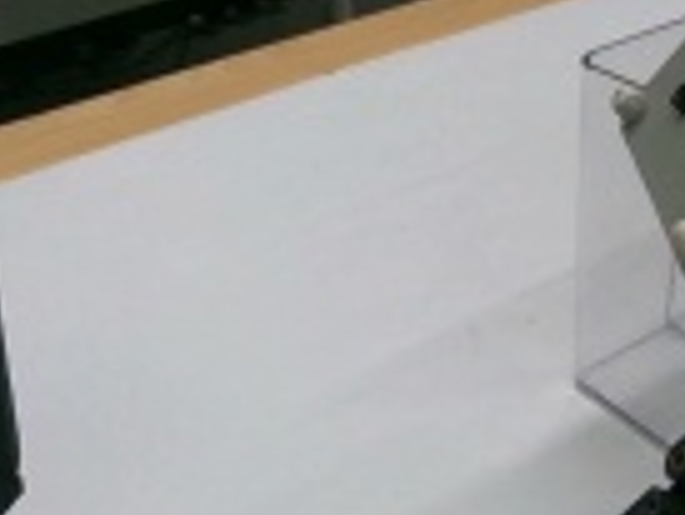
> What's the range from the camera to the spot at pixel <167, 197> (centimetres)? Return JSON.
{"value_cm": 44.6}
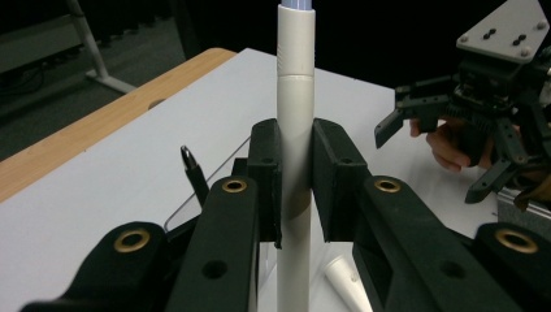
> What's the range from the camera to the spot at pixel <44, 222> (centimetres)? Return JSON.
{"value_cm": 30.5}
